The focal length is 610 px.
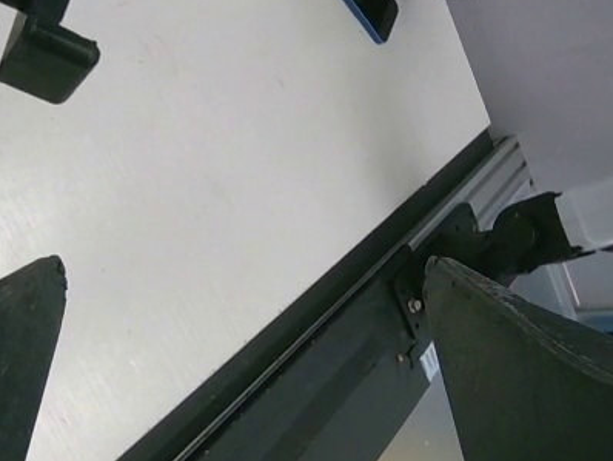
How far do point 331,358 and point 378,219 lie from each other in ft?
0.507

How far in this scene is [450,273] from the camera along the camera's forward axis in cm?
13.5

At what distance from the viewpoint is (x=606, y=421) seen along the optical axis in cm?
7.8

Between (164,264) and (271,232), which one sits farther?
(271,232)

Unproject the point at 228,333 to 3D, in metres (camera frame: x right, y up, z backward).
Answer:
(-0.059, -0.077, -0.452)

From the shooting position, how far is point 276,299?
1.622ft

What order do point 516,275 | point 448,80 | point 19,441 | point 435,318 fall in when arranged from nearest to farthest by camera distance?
point 19,441
point 435,318
point 516,275
point 448,80

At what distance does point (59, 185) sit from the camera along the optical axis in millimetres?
367

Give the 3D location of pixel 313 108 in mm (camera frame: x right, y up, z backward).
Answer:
(6, 113, -562)

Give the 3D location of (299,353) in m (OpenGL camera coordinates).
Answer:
(-0.007, -0.101, -0.503)

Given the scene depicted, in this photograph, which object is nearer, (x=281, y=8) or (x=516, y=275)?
(x=281, y=8)

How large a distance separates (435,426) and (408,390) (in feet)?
0.195

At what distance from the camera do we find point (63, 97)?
0.648 feet

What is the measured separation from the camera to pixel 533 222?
22.96 inches

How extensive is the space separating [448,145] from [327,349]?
1.099 feet

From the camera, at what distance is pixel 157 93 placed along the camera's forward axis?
433 millimetres

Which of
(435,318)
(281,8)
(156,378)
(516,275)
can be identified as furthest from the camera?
(516,275)

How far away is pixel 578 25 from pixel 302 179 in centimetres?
47.0

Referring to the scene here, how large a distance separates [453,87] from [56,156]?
551 mm

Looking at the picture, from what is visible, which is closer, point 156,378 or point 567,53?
point 156,378

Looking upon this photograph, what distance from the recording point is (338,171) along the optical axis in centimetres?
57.6

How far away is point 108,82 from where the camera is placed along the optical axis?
15.88 inches

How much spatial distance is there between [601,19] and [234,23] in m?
0.501
